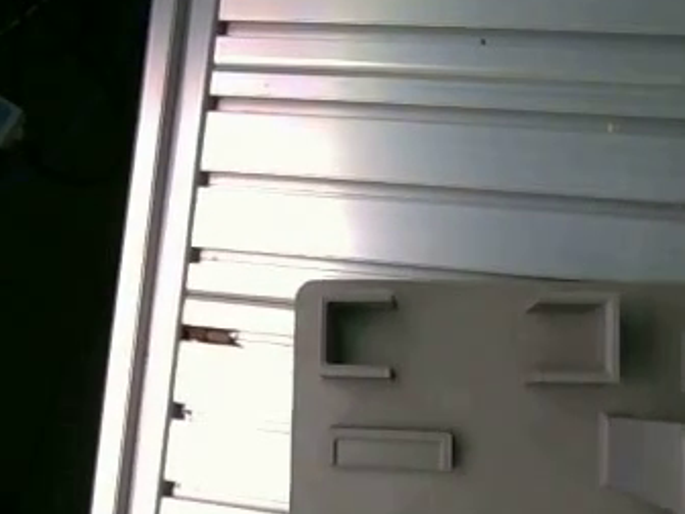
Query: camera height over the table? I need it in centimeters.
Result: The camera is at 39.0 cm.
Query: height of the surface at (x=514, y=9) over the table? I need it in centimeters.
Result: Its height is 0.0 cm.
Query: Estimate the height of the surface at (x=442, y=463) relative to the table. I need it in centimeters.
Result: Its height is 1.9 cm.
